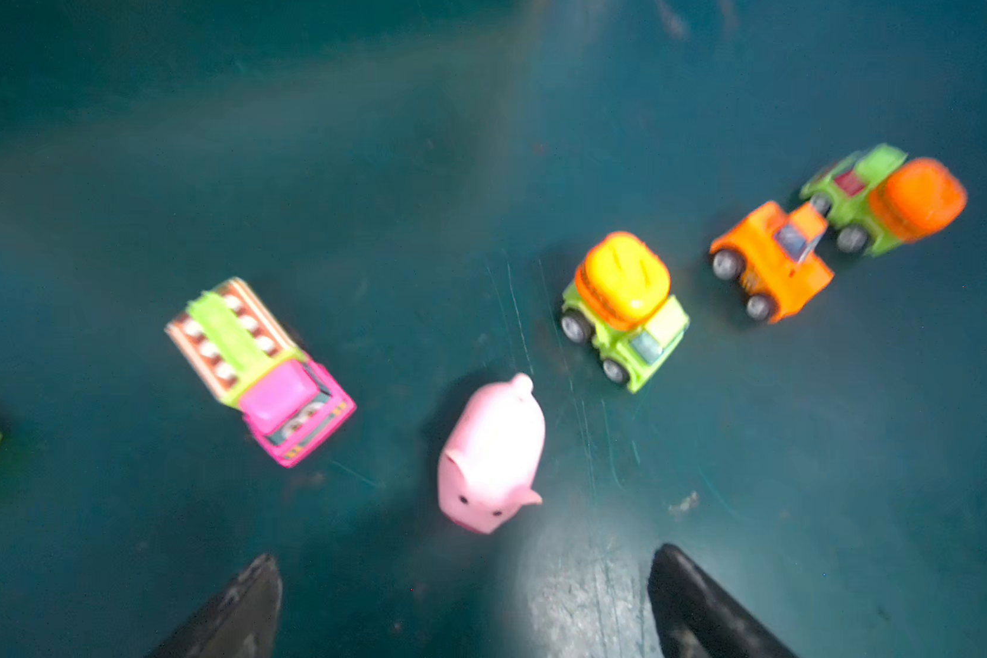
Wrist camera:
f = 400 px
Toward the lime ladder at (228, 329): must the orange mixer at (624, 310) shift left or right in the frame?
Left
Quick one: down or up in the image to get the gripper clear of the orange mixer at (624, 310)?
Down
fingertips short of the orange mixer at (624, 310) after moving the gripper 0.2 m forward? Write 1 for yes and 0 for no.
0
